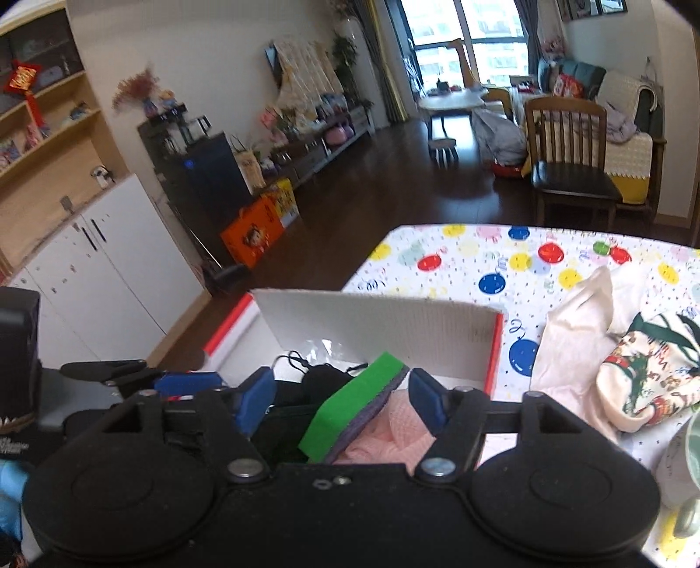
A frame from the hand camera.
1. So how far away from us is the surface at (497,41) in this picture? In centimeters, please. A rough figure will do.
303
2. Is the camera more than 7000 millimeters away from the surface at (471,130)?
No.
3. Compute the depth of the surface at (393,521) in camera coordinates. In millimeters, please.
46
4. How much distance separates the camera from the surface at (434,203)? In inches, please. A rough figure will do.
83
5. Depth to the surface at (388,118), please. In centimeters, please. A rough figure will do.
412
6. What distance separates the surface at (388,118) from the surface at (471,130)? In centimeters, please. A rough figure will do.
147
